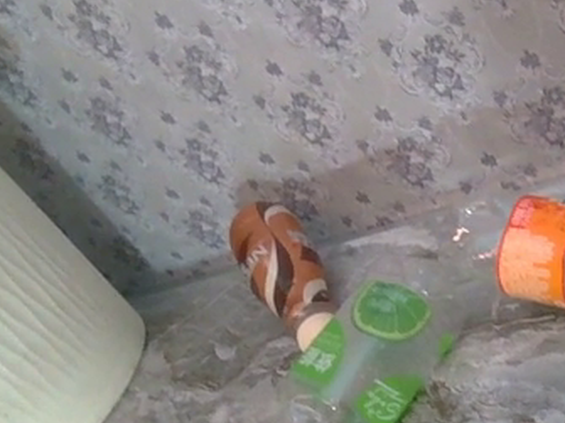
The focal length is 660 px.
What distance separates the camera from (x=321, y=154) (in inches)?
21.31

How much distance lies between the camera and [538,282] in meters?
0.33

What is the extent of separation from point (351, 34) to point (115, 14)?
0.18 metres

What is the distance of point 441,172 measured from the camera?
0.51m

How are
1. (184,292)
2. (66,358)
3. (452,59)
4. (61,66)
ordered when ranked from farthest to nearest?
(184,292)
(61,66)
(66,358)
(452,59)

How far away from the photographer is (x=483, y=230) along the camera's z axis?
0.36 metres

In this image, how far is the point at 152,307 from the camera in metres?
0.67

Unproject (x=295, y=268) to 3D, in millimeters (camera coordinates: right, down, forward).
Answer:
(10, 41, 475)

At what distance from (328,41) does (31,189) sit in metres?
0.38

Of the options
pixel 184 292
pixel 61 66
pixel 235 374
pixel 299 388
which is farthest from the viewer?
pixel 184 292

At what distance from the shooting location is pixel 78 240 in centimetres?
73.7

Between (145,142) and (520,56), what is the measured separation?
32.8 centimetres

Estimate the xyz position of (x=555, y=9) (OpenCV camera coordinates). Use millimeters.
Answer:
(168, -125, 398)

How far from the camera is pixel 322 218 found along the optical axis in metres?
0.59

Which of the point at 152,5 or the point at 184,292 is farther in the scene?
the point at 184,292

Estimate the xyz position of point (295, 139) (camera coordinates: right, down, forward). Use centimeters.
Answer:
(1.2, -5.7, 54.0)

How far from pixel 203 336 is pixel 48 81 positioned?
248mm

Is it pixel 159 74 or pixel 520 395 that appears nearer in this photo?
pixel 520 395

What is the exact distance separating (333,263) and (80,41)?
261 mm

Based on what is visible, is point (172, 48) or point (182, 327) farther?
point (182, 327)

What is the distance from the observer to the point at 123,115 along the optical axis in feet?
1.94

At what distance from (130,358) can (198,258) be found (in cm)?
13.3

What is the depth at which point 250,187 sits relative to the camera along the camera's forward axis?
0.59 m
